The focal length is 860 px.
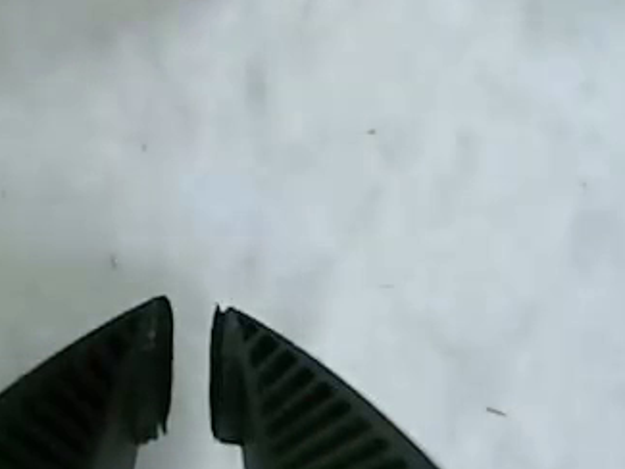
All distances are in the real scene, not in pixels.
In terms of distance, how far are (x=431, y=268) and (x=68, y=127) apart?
69 millimetres

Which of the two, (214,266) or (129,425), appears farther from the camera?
(214,266)

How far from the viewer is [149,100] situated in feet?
0.500

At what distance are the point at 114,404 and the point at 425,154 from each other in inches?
2.97

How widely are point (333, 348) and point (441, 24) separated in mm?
62

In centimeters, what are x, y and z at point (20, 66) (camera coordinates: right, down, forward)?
(-5.2, -3.0, 15.0)

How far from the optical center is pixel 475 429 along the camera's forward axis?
0.510 feet

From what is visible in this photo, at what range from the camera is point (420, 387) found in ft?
0.508

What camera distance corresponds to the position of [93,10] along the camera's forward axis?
5.99 inches

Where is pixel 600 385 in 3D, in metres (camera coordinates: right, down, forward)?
(0.051, 0.027, 0.160)

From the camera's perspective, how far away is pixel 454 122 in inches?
6.30

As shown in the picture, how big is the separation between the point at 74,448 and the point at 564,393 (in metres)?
0.092

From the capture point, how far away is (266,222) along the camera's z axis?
0.504 feet

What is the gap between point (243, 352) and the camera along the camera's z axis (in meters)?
0.127

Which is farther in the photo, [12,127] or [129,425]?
[12,127]

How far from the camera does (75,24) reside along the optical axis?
15.2 cm

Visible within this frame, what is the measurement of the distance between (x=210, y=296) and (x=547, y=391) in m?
0.062

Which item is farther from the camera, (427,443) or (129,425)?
(427,443)

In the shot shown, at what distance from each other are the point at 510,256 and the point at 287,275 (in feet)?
0.132

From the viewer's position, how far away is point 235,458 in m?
0.149

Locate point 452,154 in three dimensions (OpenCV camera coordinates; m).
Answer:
(0.025, -0.014, 0.159)
